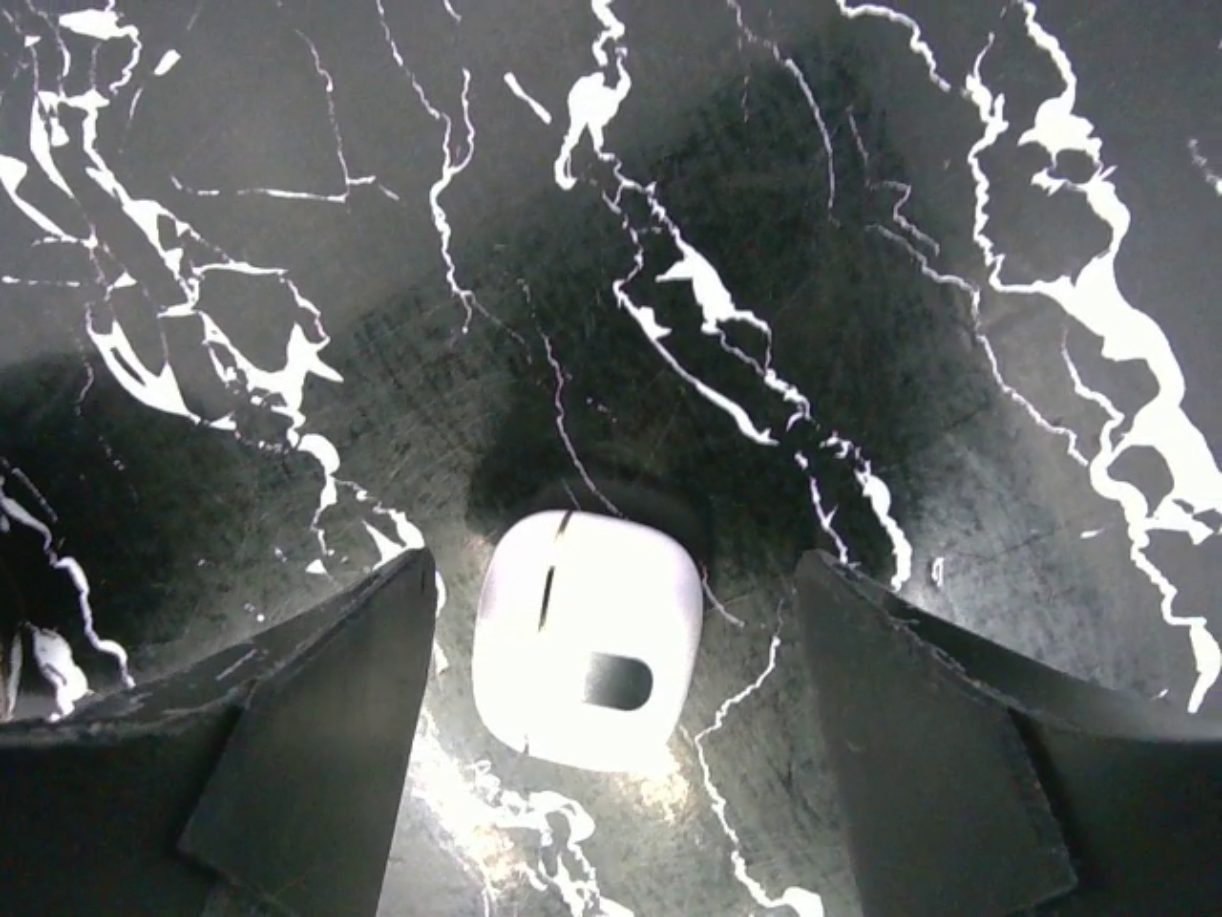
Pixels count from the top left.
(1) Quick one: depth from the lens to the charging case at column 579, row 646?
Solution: Roughly 14.2 cm
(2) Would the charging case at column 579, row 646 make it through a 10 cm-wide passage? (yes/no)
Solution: Yes
